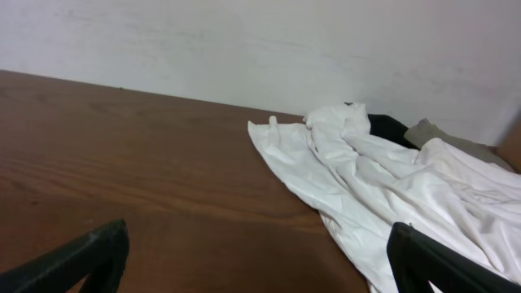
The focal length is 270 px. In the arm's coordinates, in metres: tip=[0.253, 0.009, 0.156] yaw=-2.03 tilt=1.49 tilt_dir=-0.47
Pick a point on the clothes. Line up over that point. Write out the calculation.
Clothes: at (391, 195)
Spot straight below the gripper: below the picture
Error right in the picture: about 0.168 m
Error up in the picture: about 0.178 m
Picture right, in the arm's axes = (cos(yaw), sin(yaw)) = (cos(-2.03), sin(-2.03)) = (-0.443, -0.896)
Picture up, in the arm's axes = (-sin(yaw), cos(yaw)) = (0.896, -0.443)
Move = error right * picture right + error up * picture up = 0.168 * (-0.443, -0.896) + 0.178 * (0.896, -0.443) = (0.085, -0.229) m
Target = tip + move = (0.253, 0.009) + (0.085, -0.229) = (0.338, -0.220) m
Distance to move = sqrt(0.085^2 + (-0.229)^2) = 0.244 m
Lined up before moving (within 0.02 m)? 0.244 >= 0.02, so no
